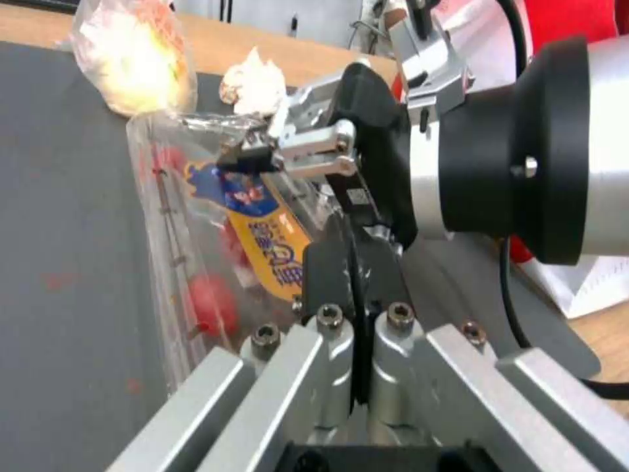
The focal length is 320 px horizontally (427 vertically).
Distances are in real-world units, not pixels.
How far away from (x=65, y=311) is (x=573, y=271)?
0.34 m

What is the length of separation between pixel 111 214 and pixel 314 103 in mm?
141

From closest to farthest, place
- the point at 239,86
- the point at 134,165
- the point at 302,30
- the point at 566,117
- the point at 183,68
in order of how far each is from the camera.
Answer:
1. the point at 566,117
2. the point at 134,165
3. the point at 183,68
4. the point at 239,86
5. the point at 302,30

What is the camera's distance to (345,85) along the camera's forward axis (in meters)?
0.14

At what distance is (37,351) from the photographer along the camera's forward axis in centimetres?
13.9

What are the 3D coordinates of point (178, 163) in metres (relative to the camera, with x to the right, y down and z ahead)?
(-0.107, -0.043, 0.253)

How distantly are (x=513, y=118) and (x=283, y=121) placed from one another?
101 millimetres

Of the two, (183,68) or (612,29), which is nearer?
(612,29)

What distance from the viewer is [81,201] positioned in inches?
8.02

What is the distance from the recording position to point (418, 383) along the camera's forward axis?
0.285 feet

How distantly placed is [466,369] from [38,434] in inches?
5.92

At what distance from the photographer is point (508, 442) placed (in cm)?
6.0

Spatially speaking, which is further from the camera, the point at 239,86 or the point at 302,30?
the point at 302,30

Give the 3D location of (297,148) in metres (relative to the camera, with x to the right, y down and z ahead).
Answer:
(-0.008, -0.032, 0.157)

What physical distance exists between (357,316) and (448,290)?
166 millimetres

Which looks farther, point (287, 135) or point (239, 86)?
point (239, 86)

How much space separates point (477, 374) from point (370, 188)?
0.330ft

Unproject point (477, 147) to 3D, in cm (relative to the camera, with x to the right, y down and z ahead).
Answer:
(6.4, -2.6, 12.5)

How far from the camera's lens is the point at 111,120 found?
0.895ft

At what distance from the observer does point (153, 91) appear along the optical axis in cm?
26.9

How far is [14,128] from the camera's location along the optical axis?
0.23 meters

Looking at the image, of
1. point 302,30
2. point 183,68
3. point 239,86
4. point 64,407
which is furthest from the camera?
point 302,30

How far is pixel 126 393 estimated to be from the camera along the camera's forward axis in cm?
13.8
